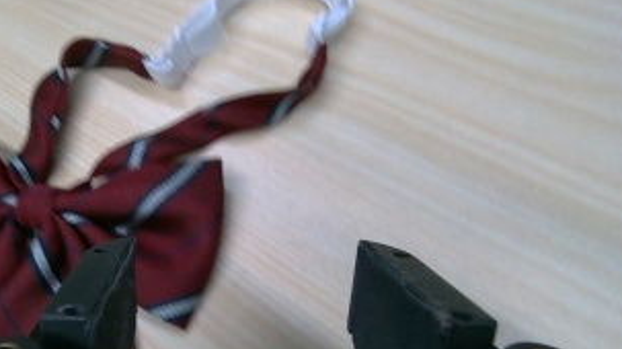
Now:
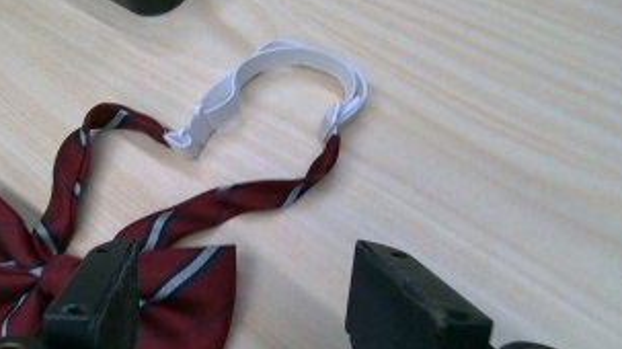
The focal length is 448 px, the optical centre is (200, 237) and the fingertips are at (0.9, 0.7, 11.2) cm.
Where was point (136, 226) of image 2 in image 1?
[116, 154]
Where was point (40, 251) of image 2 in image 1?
[15, 182]
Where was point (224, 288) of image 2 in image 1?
[211, 201]
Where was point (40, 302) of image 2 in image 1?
[16, 235]
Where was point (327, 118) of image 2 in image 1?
[312, 30]
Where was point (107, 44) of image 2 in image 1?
out of view
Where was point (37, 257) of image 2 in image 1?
[12, 186]
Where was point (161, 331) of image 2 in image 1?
[144, 254]
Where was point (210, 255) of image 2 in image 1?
[195, 170]
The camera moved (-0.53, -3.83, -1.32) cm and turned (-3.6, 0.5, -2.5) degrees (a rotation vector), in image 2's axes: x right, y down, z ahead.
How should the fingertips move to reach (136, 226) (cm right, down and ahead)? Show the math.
In image 1: (116, 154)
Lens distortion: small
Without the rotation = (116, 154) rotated by (3.6, -0.5, 2.5) degrees = (115, 121)
Shift in y = 121 - 226 = -105 px
Pixels from centre = 121 - 237 = -116 px
Depth = (focal length * move down - pixels from centre * move ahead) / shift = (448 * (-3.83) - (-116) * (-1.32)) / (-105) = (-1715.84 - 153.12) / (-105) = -1868.96 / (-105) = 17.8 cm
Right of the camera = (x - centre x) * depth / focal length = (136 - 200) * 17.8 / 448 = -2.5 cm
Down from the camera = (y - centre y) * depth / focal length = (226 - 237) * 17.8 / 448 = -0.4 cm
Offset = (right, down, depth) - fingertips = (-2.5, -0.4, 17.8) - (0.9, 0.7, 11.2) = (-3.4, -1.1, 6.6) cm
Is that point where the fingertips would close? no
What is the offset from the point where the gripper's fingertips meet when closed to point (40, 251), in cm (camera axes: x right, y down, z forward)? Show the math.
In image 1: (15, 182)
Lens distortion: small
Without the rotation = (15, 182) rotated by (3.6, -0.5, 2.5) degrees = (12, 145)
Shift in y = 145 - 251 = -106 px
Pixels from centre = 145 - 237 = -92 px
Depth = (focal length * move down - pixels from centre * move ahead) / shift = (448 * (-3.83) - (-92) * (-1.32)) / (-106) = (-1715.84 - 121.44) / (-106) = -1837.28 / (-106) = 17.3 cm
Right of the camera = (x - centre x) * depth / focal length = (40 - 200) * 17.3 / 448 = -6.2 cm
Down from the camera = (y - centre y) * depth / focal length = (251 - 237) * 17.3 / 448 = 0.5 cm
Offset = (right, down, depth) - fingertips = (-6.2, 0.5, 17.3) - (0.9, 0.7, 11.2) = (-7.1, -0.2, 6.1) cm
Is that point where the fingertips would close? no
